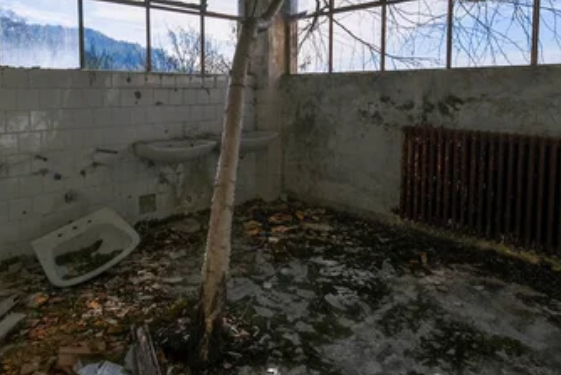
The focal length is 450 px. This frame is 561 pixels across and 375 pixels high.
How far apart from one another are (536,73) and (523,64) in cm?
14

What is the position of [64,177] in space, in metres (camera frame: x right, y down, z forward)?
(-1.68, -0.08, 3.33)

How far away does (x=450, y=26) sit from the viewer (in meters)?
3.64

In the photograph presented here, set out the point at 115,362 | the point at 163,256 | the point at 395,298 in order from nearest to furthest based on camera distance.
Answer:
the point at 115,362 < the point at 395,298 < the point at 163,256

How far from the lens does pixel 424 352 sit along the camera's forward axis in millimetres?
2321

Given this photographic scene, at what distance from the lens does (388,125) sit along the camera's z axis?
160 inches

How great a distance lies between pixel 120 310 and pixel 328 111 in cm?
278

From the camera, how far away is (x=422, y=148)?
3.80 metres

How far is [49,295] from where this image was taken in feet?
8.89

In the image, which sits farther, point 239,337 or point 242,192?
point 242,192

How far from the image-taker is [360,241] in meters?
3.85

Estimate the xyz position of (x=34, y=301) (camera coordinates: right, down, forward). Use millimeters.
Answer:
(-1471, 679, 2601)

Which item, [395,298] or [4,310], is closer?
[4,310]

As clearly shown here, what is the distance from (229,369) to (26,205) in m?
2.06

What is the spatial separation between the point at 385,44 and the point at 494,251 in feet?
6.19

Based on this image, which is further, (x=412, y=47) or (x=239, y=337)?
(x=412, y=47)

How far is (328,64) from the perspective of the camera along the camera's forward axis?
14.7 feet

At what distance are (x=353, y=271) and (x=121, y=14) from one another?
9.04 feet

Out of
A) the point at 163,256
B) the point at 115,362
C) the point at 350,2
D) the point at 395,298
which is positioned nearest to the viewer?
the point at 115,362

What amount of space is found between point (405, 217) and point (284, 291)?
158 cm

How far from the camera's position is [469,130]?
357 centimetres

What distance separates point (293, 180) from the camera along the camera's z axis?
4966 mm

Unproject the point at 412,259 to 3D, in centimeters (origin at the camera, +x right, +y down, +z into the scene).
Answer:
(94, 51, 347)
